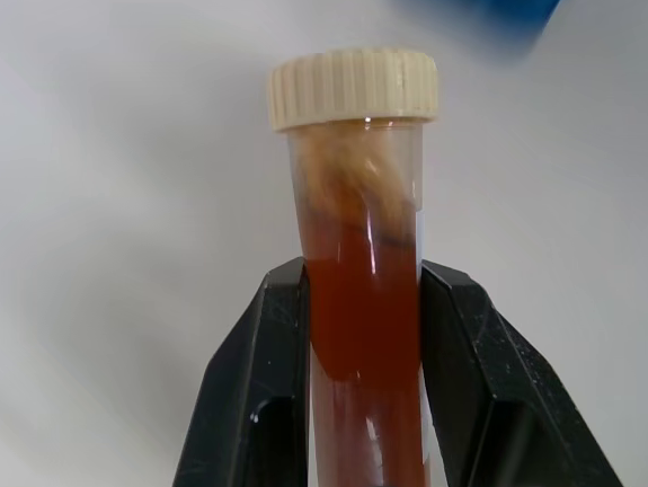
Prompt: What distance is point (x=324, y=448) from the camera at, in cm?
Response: 9.6

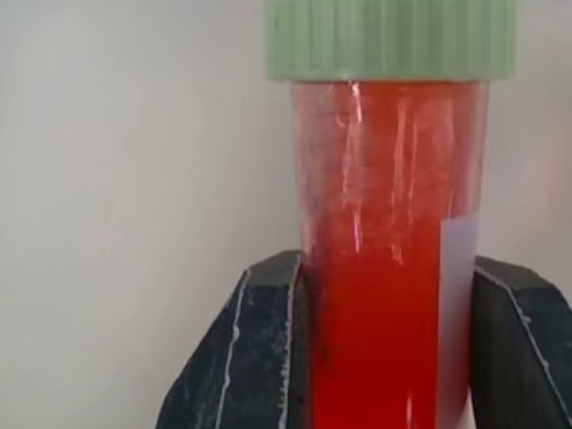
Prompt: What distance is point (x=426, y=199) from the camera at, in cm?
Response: 8.1

